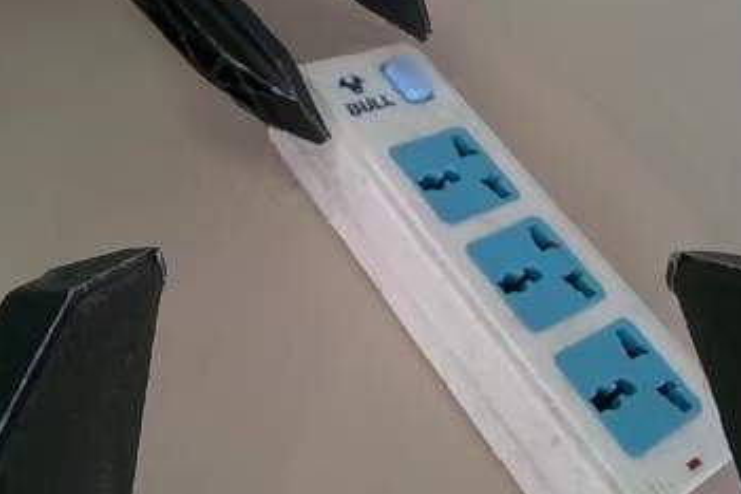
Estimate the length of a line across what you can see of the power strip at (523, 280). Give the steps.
Physical size ~ 6.6 cm
Endpoints: (425, 352), (584, 237)
Size in the image = sqrt((584 - 425)**2 + (352 - 237)**2) = 196 px
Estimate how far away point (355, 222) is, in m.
0.28
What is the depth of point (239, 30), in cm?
26.2
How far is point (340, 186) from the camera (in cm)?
27.8
